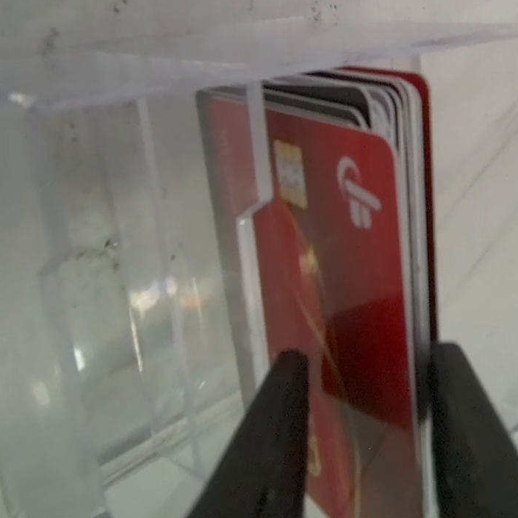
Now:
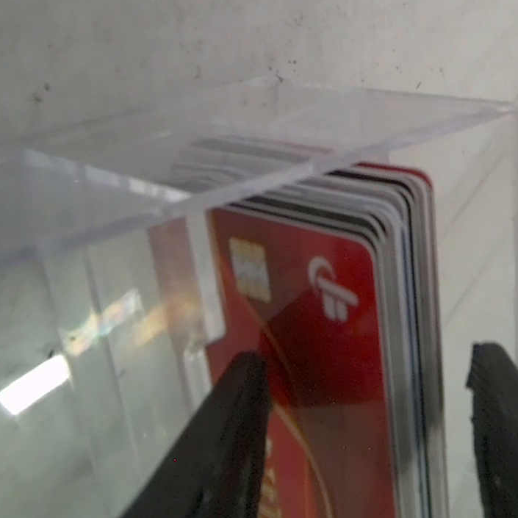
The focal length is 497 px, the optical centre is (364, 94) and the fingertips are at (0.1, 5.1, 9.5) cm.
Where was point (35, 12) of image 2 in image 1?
out of view
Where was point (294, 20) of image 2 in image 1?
out of view
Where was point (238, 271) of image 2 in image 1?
[281, 175]
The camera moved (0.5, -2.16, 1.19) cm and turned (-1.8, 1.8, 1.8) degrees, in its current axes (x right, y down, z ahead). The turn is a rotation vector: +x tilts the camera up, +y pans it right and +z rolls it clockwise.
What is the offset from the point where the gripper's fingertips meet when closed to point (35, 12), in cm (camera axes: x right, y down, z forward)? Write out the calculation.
Match in image 1: out of view, so can't triangulate
Depth by eye ≈ 10.2 cm
Right of the camera = (x − centre x) × depth / focal length = (35 − 364) × 10.2 / 497 = -6.8 cm
Down from the camera = (y − centre y) × depth / focal length = (12 − 94) × 10.2 / 497 = -1.7 cm
Offset = (right, down, depth) − fingertips = (-6.8, -1.7, 10.2) − (0.1, 5.1, 9.5) = (-6.9, -6.8, 0.7) cm
Is that point where the fingertips would close? no
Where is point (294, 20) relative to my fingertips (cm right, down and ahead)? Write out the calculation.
Match in image 1: out of view, so can't triangulate
Depth by eye ≈ 14.2 cm
Right of the camera = (x − centre x) × depth / focal length = (294 − 364) × 14.2 / 497 = -2.0 cm
Down from the camera = (y − centre y) × depth / focal length = (20 − 94) × 14.2 / 497 = -2.1 cm
Offset = (right, down, depth) − fingertips = (-2.0, -2.1, 14.2) − (0.1, 5.1, 9.5) = (-2.1, -7.2, 4.7) cm
Is that point where the fingertips would close? no
